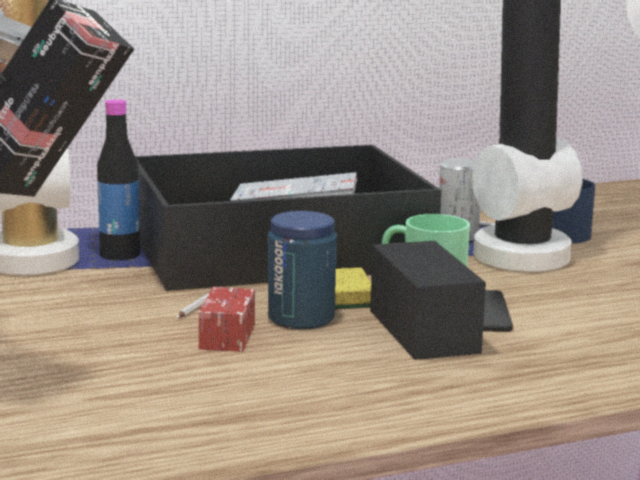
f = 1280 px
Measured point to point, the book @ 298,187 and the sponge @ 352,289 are 0.3 metres apart.
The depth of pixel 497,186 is 1.9 metres.
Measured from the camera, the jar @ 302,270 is 1.6 metres away.
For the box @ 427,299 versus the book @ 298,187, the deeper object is the book.
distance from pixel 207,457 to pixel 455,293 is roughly 0.4 metres
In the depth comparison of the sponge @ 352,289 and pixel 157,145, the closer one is the sponge @ 352,289.
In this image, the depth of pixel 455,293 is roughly 1.5 metres.
